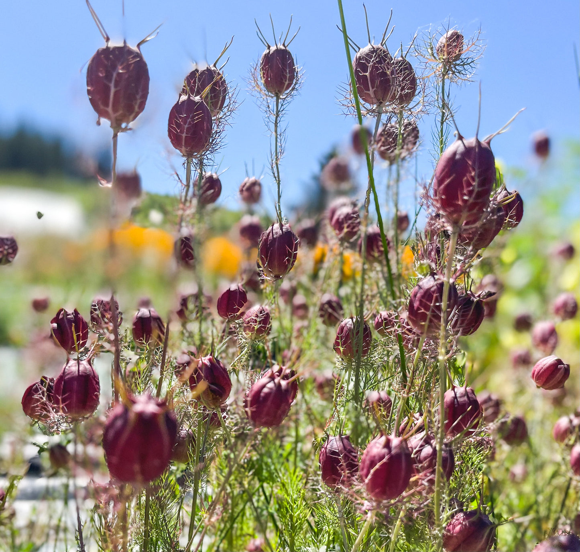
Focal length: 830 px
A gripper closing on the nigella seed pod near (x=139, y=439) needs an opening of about 2.2 cm.
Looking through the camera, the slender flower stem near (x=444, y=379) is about 29.8 cm away.
